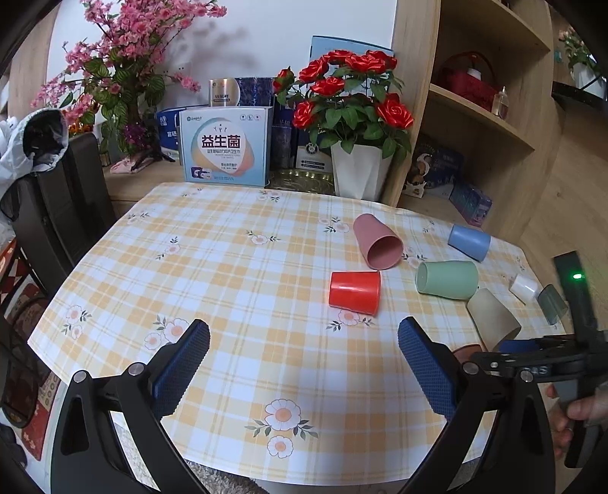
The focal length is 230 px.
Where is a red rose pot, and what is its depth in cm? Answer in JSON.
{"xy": [353, 114], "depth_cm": 38.3}
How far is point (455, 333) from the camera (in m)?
0.311
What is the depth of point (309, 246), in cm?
44.1
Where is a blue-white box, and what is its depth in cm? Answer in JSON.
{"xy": [226, 146], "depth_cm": 60.1}
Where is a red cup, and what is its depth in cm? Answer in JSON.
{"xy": [355, 293], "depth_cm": 30.0}
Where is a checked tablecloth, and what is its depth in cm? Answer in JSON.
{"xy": [236, 289], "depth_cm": 34.1}
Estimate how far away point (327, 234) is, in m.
0.478
